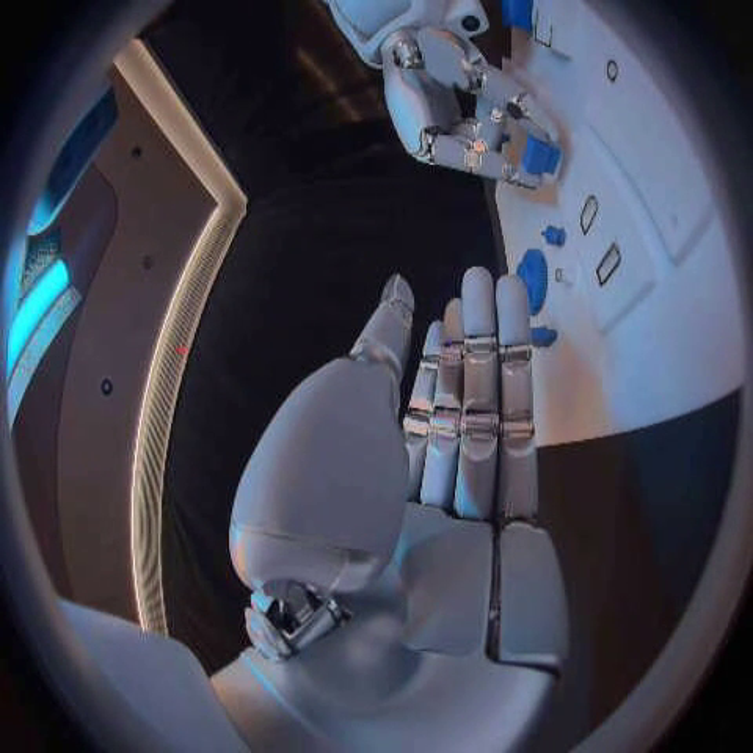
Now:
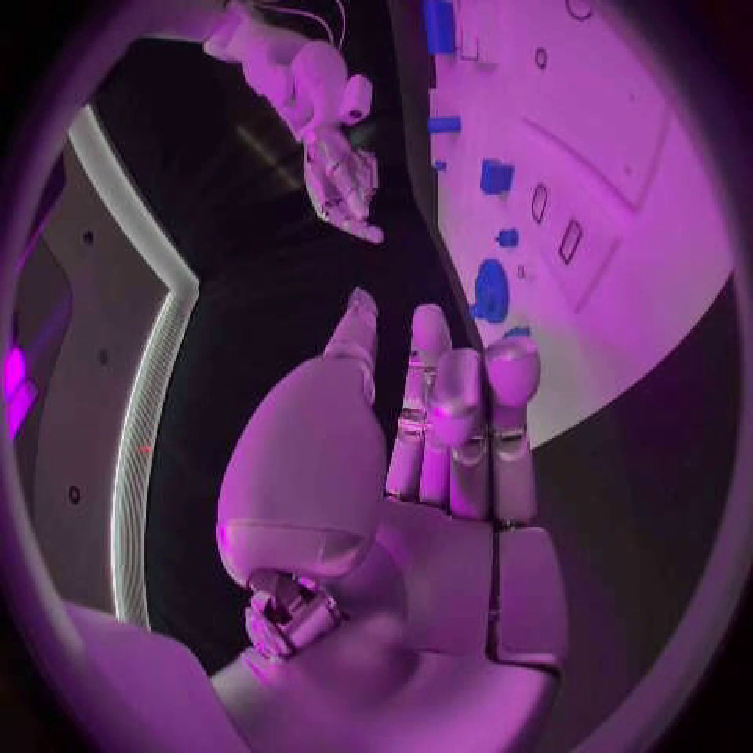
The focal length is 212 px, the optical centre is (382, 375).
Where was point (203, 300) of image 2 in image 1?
[251, 217]
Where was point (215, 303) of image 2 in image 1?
[263, 222]
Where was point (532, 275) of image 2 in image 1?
[569, 281]
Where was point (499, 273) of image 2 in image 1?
[540, 267]
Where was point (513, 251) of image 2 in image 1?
[556, 251]
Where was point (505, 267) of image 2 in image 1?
[547, 263]
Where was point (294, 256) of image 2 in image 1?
[347, 189]
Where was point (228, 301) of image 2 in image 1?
[276, 222]
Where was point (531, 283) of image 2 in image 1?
[566, 288]
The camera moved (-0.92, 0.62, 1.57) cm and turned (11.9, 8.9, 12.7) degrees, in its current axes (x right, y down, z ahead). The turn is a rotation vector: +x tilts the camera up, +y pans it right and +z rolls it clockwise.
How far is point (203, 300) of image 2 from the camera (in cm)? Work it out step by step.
Match in image 1: (251, 217)
Lens distortion: too large to triangulate
Depth by eye ≈ 102.8 cm
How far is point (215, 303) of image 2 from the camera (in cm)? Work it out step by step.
Match in image 1: (263, 222)
Lens distortion: too large to triangulate
Depth by eye ≈ 96.7 cm
